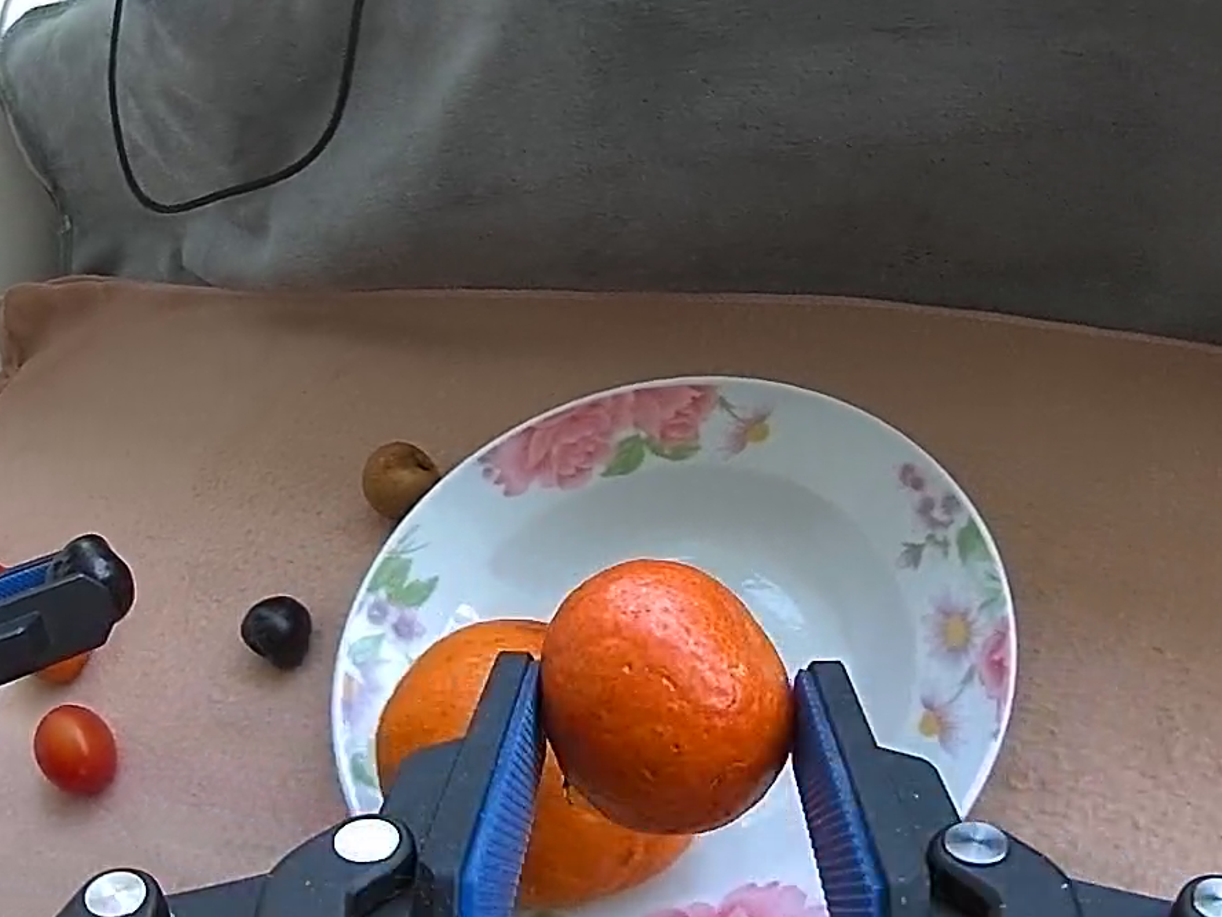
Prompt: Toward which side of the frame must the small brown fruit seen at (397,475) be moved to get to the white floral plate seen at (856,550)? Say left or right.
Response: right

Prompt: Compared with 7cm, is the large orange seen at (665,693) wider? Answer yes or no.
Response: No.

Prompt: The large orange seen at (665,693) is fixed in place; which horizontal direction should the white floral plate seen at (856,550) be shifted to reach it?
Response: left

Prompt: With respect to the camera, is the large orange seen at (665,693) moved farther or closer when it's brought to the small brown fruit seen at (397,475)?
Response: farther

